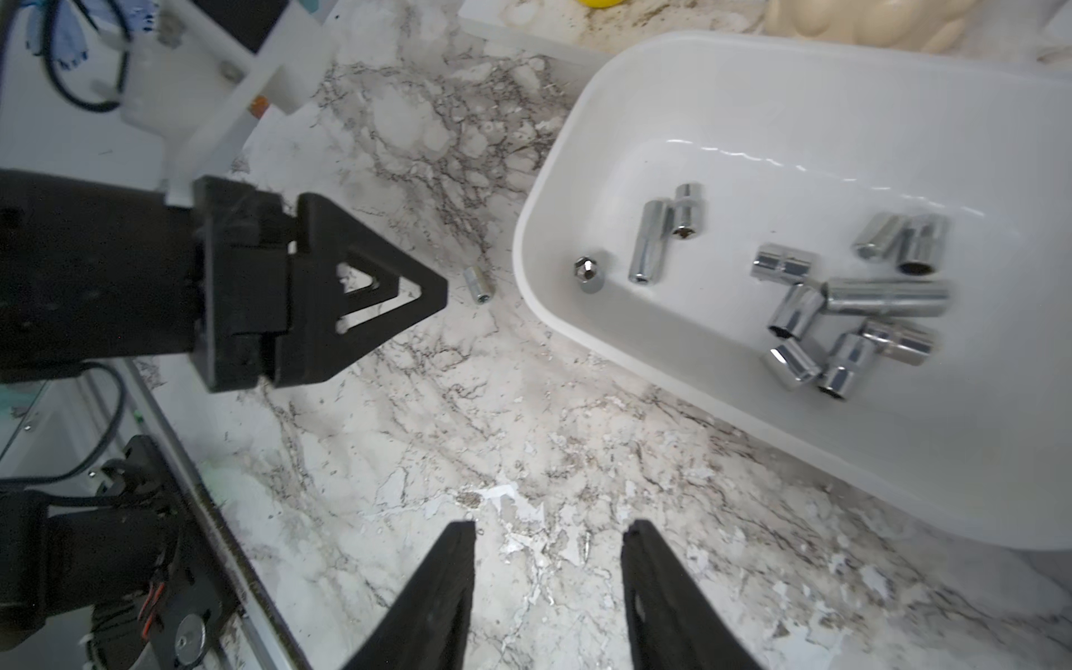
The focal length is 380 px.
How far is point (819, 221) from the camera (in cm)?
21.3
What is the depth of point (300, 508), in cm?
29.0
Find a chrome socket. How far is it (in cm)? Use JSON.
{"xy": [850, 361], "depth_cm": 18.4}
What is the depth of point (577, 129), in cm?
20.9
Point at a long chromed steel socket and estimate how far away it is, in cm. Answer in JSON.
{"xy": [854, 296], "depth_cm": 19.0}
